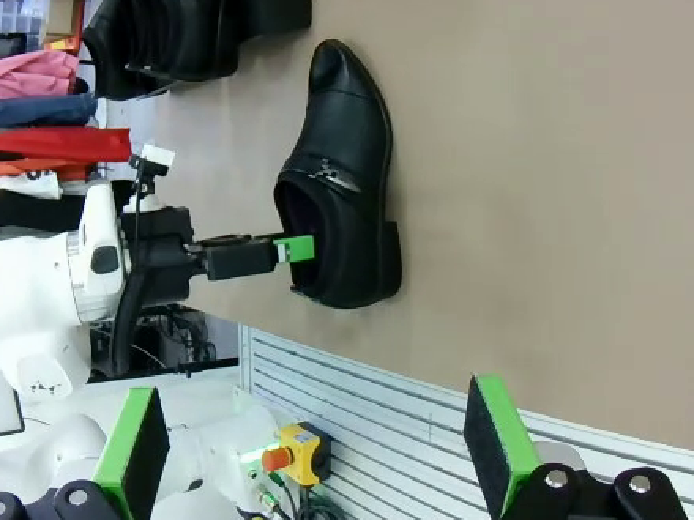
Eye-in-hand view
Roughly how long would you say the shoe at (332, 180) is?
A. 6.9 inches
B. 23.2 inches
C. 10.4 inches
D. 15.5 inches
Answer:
C
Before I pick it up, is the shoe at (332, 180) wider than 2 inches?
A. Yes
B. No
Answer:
A
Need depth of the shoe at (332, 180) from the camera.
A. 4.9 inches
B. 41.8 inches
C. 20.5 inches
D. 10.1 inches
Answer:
C
